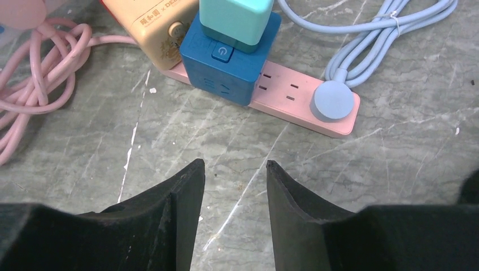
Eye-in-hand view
The Euclidean distance from the gripper fingertips to the teal plug is 3.4 inches.
Depth-wise, along the approach, the blue cube socket lies in front of the fingers by 2.5 inches.
